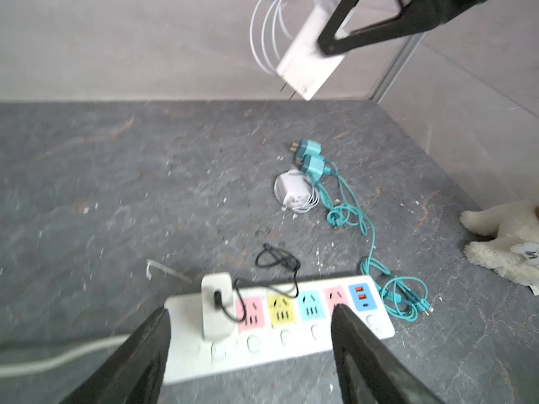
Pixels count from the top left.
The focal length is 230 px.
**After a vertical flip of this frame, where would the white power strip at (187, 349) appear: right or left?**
Left

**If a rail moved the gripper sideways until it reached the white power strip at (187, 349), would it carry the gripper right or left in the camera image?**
Left

